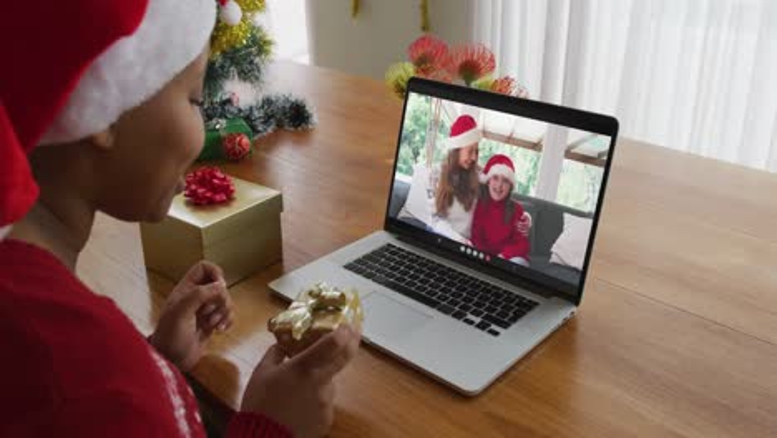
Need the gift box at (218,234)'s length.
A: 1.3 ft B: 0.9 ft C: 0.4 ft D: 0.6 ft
D
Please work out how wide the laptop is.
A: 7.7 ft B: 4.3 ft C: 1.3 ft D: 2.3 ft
C
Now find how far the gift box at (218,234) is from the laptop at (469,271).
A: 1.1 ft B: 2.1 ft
A
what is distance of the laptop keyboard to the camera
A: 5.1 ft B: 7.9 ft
A
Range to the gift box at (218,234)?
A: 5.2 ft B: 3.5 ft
A
